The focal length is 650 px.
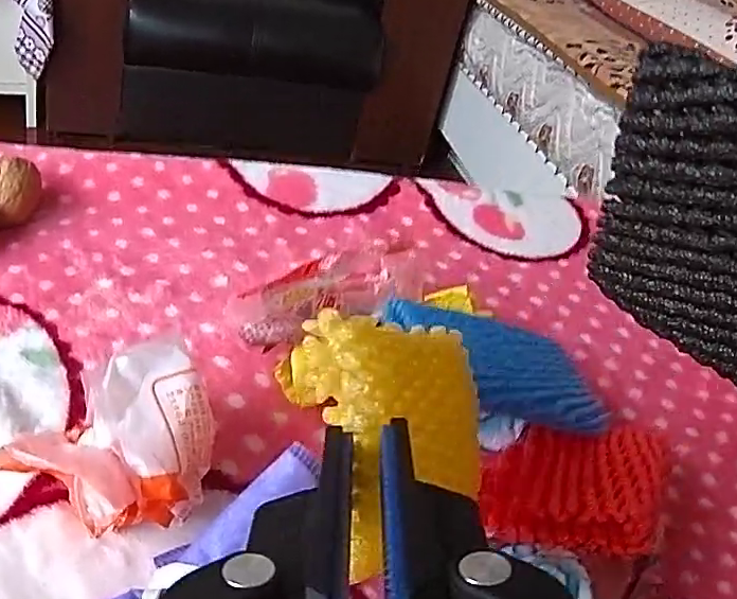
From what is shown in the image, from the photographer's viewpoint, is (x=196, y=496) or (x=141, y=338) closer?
(x=196, y=496)

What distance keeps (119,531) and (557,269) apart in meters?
0.29

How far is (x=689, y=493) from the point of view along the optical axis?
26.5 centimetres

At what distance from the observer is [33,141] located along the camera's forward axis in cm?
132.3

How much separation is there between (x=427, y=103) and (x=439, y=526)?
1.44 meters

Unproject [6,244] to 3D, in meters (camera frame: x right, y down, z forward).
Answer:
(-0.182, -0.026, 0.292)

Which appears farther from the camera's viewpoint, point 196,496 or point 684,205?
point 196,496

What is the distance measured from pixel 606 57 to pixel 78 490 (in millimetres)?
1009

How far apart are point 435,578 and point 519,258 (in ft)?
1.07

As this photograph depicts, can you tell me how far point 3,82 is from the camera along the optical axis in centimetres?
126.5

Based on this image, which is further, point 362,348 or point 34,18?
point 34,18

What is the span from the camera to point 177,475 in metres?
0.19

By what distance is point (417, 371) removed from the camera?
0.498 ft

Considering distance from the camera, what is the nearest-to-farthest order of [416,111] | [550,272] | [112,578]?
[112,578], [550,272], [416,111]

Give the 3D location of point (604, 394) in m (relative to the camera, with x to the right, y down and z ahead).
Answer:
(0.118, 0.048, 0.310)

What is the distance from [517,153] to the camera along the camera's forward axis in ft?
3.85

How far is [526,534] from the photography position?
19.1 centimetres

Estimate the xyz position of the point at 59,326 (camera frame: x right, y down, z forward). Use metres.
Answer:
(-0.134, 0.012, 0.262)

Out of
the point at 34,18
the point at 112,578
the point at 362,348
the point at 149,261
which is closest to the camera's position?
the point at 362,348

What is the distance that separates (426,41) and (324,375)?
1.33 metres

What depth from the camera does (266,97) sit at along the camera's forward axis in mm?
1345

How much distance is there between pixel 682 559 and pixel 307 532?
0.710 ft

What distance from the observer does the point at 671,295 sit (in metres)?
0.15
